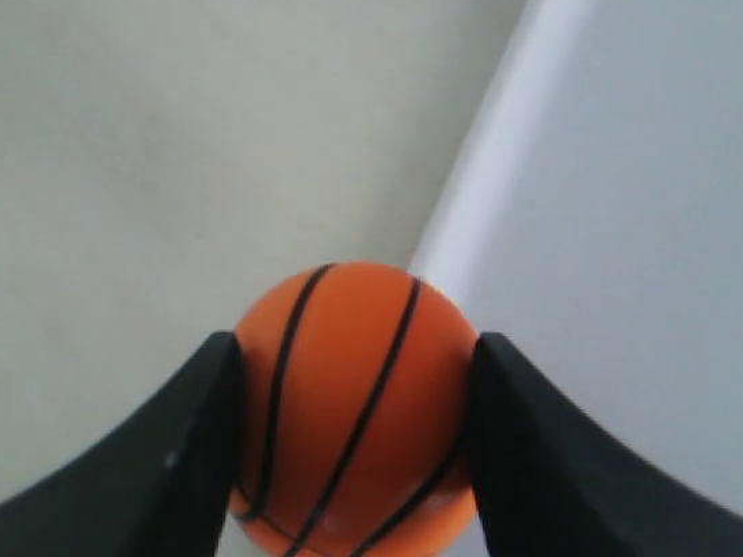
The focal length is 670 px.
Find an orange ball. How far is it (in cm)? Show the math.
Position in the image: (357, 350)
Edges: (247, 408), (464, 412)
Size in the image = √((464 - 247)² + (412 - 408)²) = 217 px
Actual size ≈ 3.5 cm
Depth = focal length · actual size / size in the image = 670 · 3.5 / 217 = 10.8 cm
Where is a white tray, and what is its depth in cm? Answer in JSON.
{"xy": [613, 225], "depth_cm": 20.6}
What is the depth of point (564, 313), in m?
0.201
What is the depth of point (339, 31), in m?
0.269
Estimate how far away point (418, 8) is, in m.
0.260
